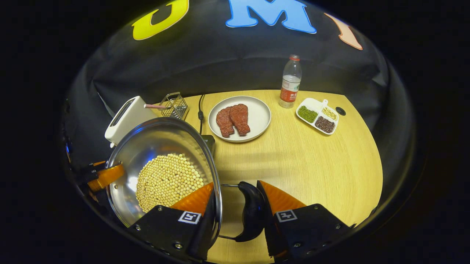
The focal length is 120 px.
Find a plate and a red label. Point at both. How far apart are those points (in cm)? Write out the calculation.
Plate: pixel (258, 109), depth ≈ 40.9 cm
Red label: pixel (288, 96), depth ≈ 35.8 cm
Offset in the image plane ≈ 10.7 cm
Depth offset = 40.9 - 35.8 = 5.1 cm
Total distance = √(offset in the image plane² + depth offset²) = √(10.7² + 5.1²) = 11.9 cm
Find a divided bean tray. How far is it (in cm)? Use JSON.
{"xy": [312, 103], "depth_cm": 37.8}
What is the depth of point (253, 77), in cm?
44.5
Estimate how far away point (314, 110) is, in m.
0.359
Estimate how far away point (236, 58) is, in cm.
36.4
